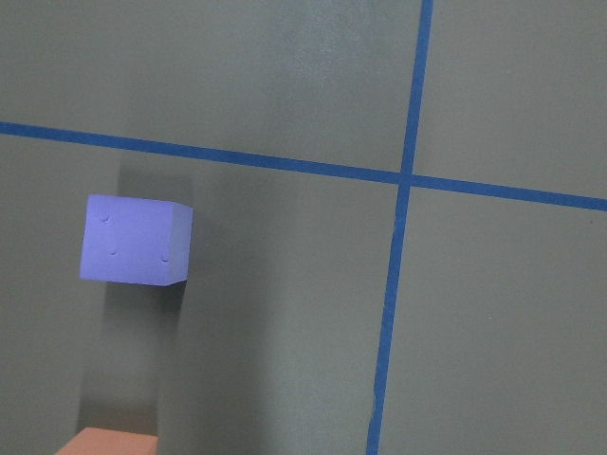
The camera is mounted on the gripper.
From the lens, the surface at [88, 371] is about 365 mm away.
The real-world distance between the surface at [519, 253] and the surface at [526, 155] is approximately 85 mm.
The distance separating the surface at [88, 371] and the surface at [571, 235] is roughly 426 mm.
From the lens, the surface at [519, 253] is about 379 mm away.
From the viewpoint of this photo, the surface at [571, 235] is 380 mm away.
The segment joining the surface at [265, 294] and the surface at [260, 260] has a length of 29 mm.
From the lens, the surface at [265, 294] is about 371 mm away.
